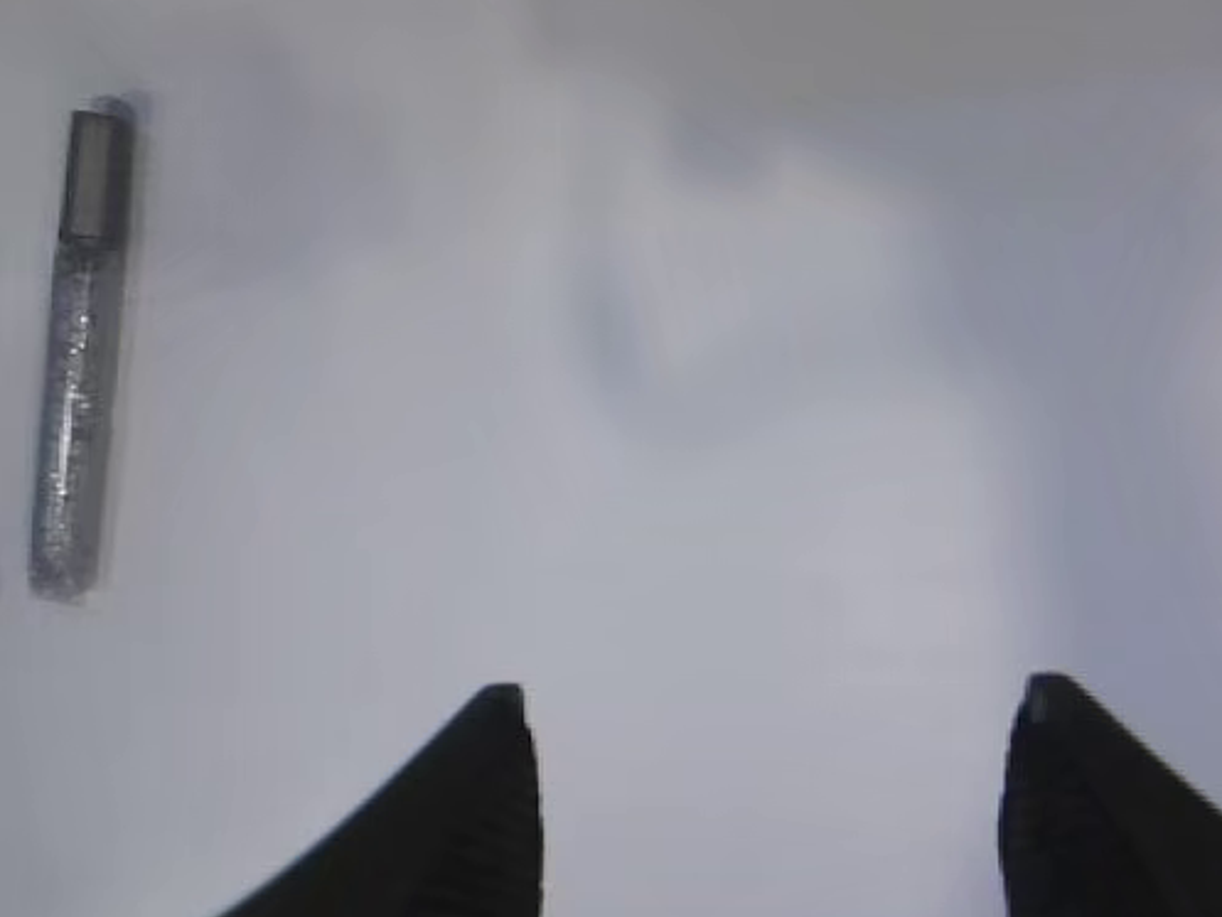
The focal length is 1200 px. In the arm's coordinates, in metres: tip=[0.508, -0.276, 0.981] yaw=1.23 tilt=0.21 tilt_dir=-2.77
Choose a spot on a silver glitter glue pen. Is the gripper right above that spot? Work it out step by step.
Silver glitter glue pen: pixel (92, 242)
Where the gripper would land: (856, 367)
Gap right in the image ≈ -0.192 m
Gap up in the image ≈ 0.029 m
Image right, in the arm's axes = (cos(yaw), sin(yaw)) = (cos(1.23), sin(1.23)) = (0.334, 0.942)
Image up, in the arm's axes = (-sin(yaw), cos(yaw)) = (-0.942, 0.334)
Move = gap right × image right + gap up × image up = -0.192 × (0.334, 0.942) + 0.029 × (-0.942, 0.334) = (-0.091, -0.171) m
Goal = tip + move = (0.508, -0.276) + (-0.091, -0.171) = (0.417, -0.447) m
Length of the move = √((-0.091)² + (-0.171)²) = 0.194 m
Lined up (within 0.02 m)? 0.194 ≥ 0.02, so no
